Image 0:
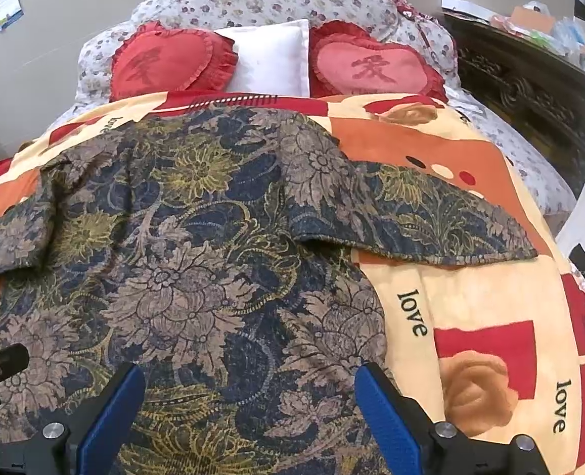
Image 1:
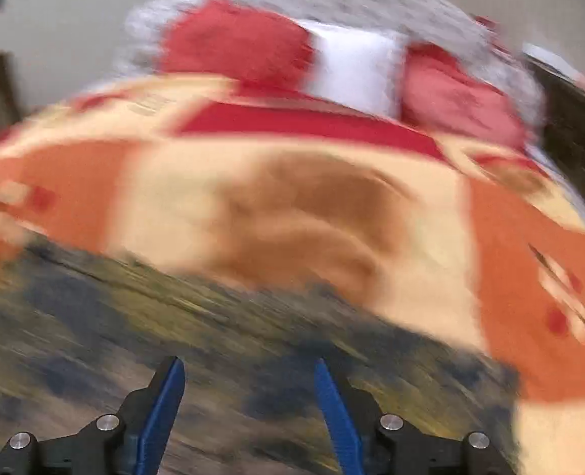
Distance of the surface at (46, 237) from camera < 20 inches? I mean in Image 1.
yes
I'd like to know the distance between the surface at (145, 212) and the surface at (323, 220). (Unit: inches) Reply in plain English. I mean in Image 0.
About 8.1 inches.
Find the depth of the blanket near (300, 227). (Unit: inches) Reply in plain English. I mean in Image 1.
Its depth is about 8.9 inches.
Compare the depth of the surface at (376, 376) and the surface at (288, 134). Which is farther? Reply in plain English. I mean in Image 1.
That's the surface at (288, 134).
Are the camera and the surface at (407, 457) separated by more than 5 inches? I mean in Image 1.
no
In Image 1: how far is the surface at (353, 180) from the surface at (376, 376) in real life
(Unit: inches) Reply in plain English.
Looks like 5.7 inches.
